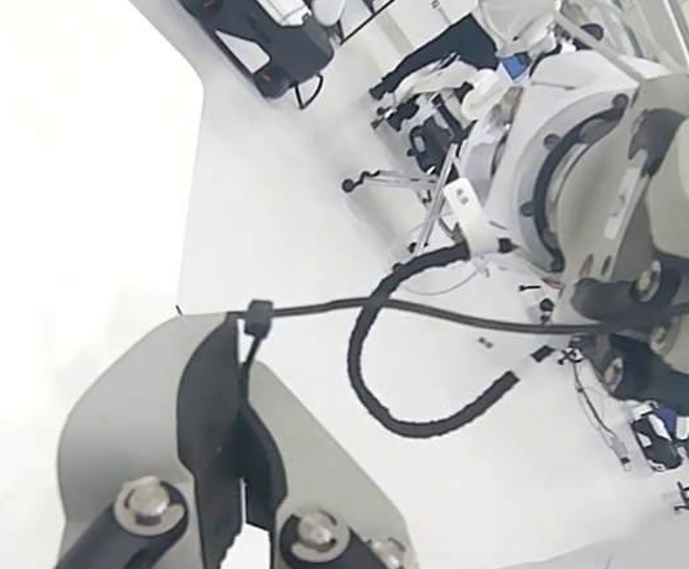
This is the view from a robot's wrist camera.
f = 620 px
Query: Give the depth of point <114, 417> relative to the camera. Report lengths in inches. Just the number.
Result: 4.0
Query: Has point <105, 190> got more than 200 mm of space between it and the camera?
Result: Yes.
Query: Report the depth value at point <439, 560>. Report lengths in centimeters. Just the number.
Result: 222.3
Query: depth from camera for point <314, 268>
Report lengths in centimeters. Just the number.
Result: 256.3
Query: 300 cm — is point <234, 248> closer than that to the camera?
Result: Yes.
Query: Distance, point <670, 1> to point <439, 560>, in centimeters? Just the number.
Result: 550.1
